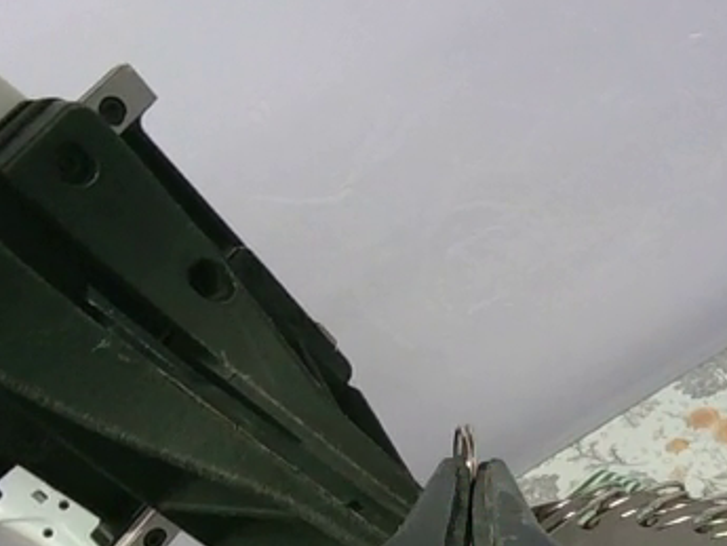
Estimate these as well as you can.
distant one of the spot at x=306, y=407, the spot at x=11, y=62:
The spot at x=11, y=62.
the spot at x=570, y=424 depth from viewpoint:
86 centimetres.
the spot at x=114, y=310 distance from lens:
17 centimetres.
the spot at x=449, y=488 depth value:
12 centimetres.
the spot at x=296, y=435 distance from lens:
16 centimetres.
